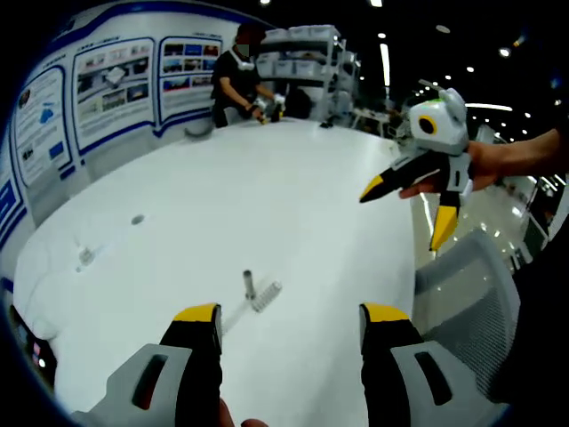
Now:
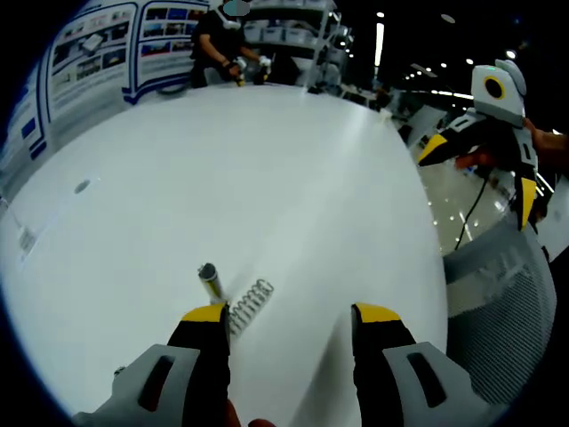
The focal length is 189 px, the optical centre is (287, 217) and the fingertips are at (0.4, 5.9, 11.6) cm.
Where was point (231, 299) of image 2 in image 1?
[257, 293]
